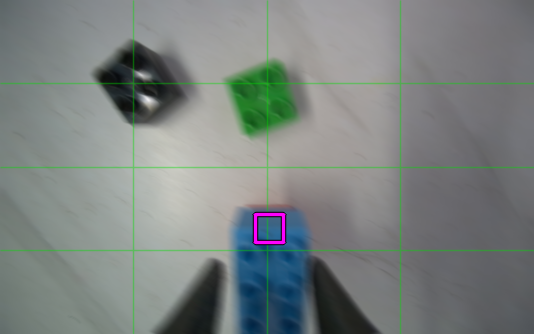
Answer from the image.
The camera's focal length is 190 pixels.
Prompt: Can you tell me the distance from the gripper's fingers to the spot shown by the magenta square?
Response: 2.7 centimeters

